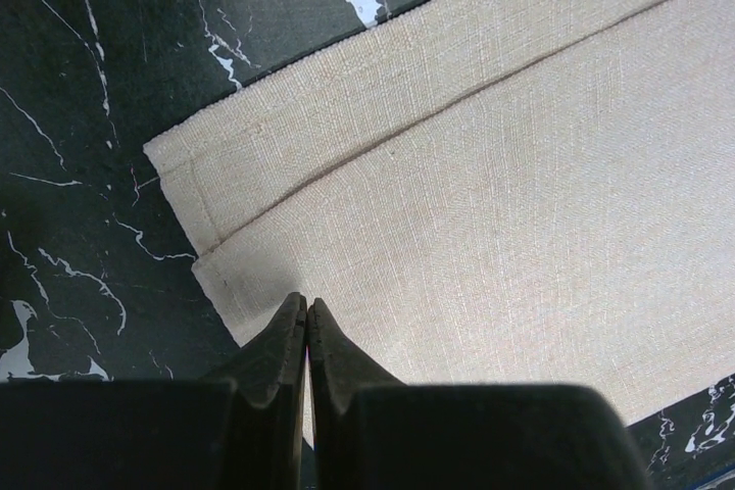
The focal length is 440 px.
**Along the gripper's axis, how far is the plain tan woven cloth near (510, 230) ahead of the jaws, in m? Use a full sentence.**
Only counting the approach direction, the plain tan woven cloth near (510, 230) is forward of the fingertip plane by 0.037 metres.

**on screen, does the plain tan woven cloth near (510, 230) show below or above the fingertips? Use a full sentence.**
In the photo, the plain tan woven cloth near (510, 230) is above the fingertips.

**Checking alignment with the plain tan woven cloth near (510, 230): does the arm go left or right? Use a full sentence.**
Relative to the gripper, the plain tan woven cloth near (510, 230) is on the right.

